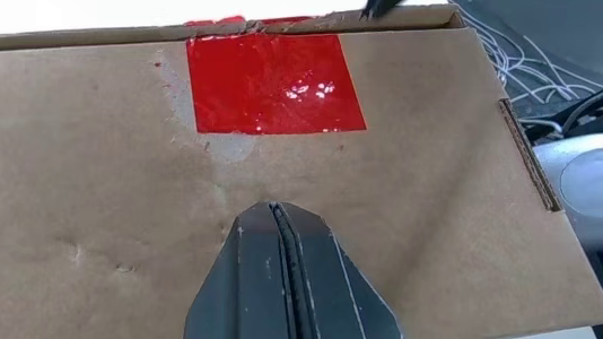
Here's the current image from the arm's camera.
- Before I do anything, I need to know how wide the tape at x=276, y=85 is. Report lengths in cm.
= 4.2
